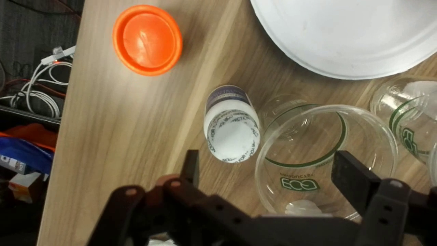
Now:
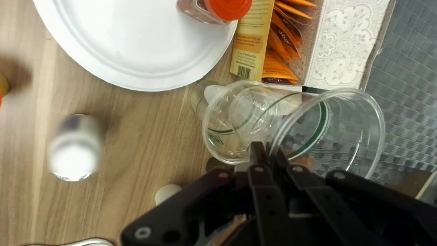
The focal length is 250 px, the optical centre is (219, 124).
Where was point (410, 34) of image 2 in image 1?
out of view
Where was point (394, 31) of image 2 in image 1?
out of view
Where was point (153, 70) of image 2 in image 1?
[340, 51]
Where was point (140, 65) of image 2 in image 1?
[326, 42]
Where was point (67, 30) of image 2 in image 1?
out of view
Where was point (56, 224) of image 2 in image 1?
hidden
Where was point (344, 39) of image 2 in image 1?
out of view
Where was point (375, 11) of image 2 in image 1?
out of view
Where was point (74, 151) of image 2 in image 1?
[245, 131]
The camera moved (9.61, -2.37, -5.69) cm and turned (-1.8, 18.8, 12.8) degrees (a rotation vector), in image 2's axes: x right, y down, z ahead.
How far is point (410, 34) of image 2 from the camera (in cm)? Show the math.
In image 1: out of view, so can't triangulate
Estimated depth ≈ 51.9 cm
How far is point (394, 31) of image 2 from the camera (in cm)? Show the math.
In image 1: out of view, so can't triangulate
Estimated depth ≈ 50.0 cm
